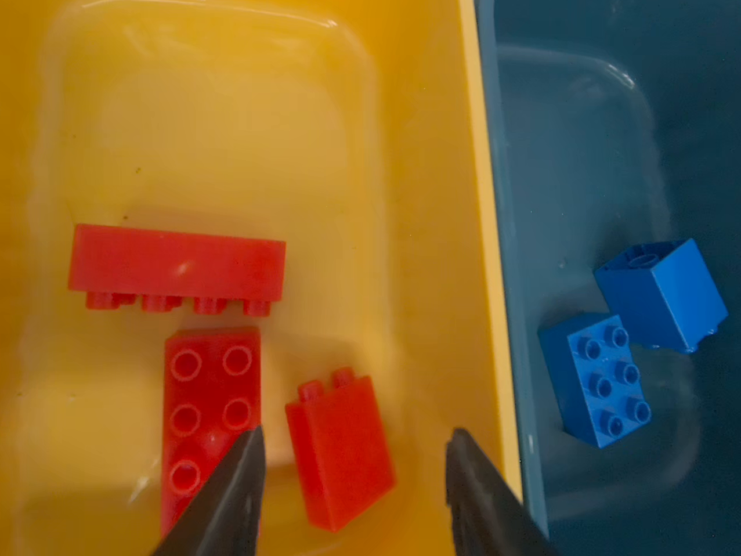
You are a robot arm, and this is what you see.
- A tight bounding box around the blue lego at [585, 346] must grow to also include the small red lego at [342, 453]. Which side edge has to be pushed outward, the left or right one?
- left
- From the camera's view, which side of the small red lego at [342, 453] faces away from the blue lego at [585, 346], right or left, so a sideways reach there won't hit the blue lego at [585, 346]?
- left
